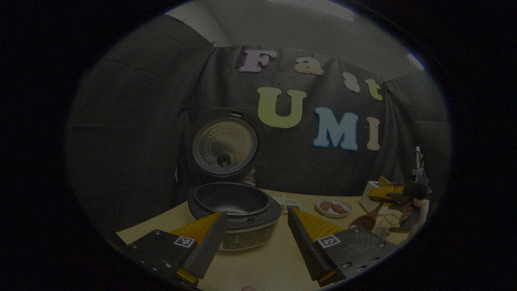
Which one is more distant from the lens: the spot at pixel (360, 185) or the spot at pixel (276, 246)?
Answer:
the spot at pixel (360, 185)
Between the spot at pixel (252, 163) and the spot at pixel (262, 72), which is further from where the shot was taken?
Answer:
the spot at pixel (262, 72)
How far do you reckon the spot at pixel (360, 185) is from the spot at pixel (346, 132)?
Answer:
520 mm
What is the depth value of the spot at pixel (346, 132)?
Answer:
796 mm
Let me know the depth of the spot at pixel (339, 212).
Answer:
472 mm
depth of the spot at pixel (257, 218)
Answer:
241 mm
